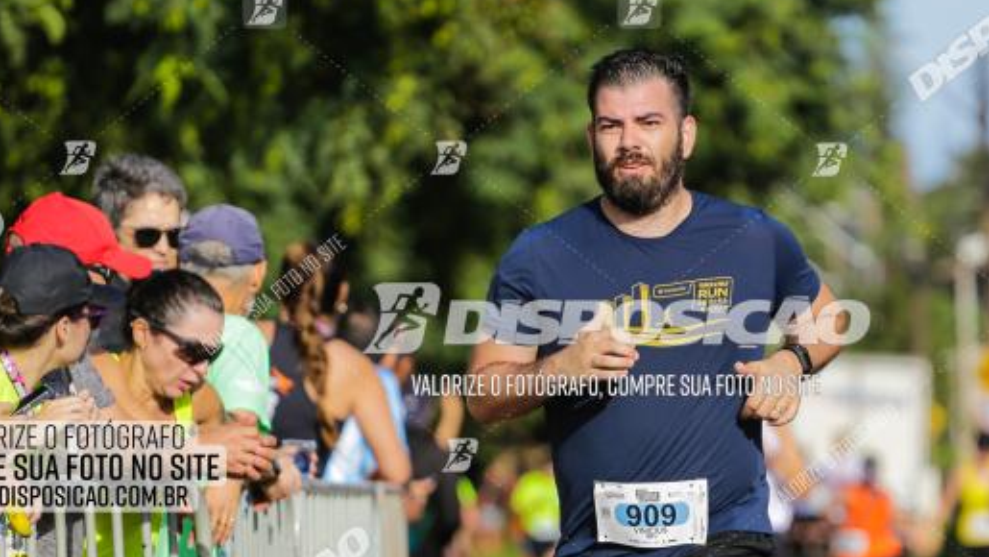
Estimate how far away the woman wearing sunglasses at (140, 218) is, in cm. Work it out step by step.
Edge pixels: (155, 158), (155, 268)
Real size ≈ 33.0 cm
Apparent size = 268 − 158 = 110 px
Focal length ≈ 2940 px
Distance from the camera = focal length × real size ÷ apparent size = 2940 × 33.0 ÷ 110 = 882.0 cm
